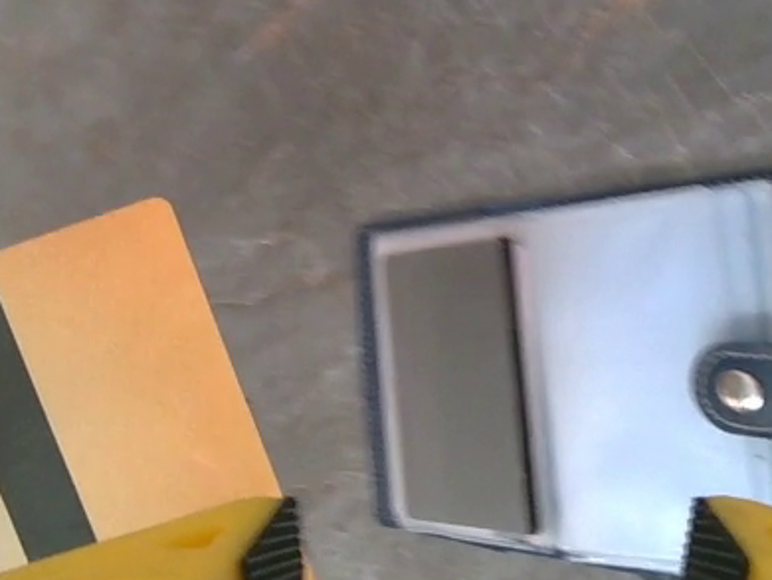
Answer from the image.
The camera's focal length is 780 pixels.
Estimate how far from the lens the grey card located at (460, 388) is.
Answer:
about 23.4cm
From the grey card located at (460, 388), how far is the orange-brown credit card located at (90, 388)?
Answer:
about 11.3cm
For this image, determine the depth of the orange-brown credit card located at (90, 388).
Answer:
about 14.4cm
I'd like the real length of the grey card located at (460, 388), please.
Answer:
about 8.4cm
